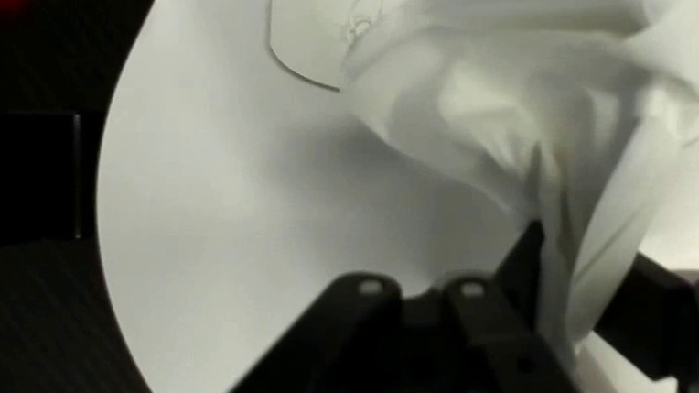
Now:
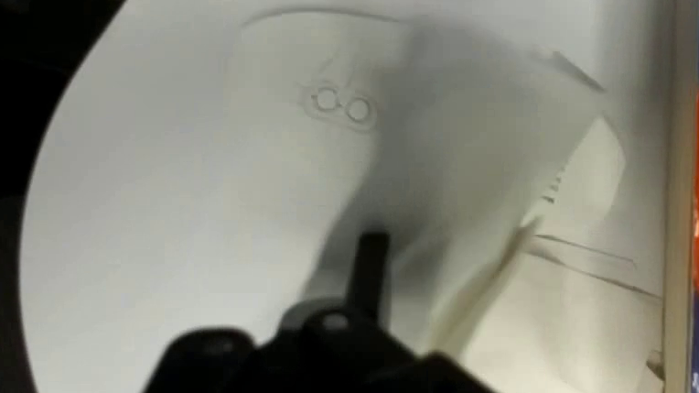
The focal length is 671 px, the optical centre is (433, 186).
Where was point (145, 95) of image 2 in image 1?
[196, 73]
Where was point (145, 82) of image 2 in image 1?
[193, 62]
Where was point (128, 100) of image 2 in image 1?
[181, 82]
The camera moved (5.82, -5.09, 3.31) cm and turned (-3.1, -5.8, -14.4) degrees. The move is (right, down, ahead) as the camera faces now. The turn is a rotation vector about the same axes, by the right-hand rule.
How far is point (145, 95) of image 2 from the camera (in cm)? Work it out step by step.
Same point in image 1: (196, 73)
Lens distortion: small
Corrected for the turn = (196, 73) rotated by (3.1, 5.8, 14.4) degrees = (306, -7)
Parallax in x = 306 − 145 = 161 px
Pixels from centre = 306 − 433 = -127 px
Depth = (focal length × move right − pixels from centre × move ahead) / parallax = (671 × 5.82 − (-127) × 3.31) / 161 = (3905.22 − (-420.37)) / 161 = 4325.59 / 161 = 26.9 cm
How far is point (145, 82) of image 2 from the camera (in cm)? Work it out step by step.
Same point in image 1: (193, 62)
Lens distortion: small
Corrected for the turn = (193, 62) rotated by (3.1, 5.8, 14.4) degrees = (306, -19)
Parallax in x = 306 − 145 = 161 px
Pixels from centre = 306 − 433 = -127 px
Depth = (focal length × move right − pixels from centre × move ahead) / parallax = (671 × 5.82 − (-127) × 3.31) / 161 = (3905.22 − (-420.37)) / 161 = 4325.59 / 161 = 26.9 cm
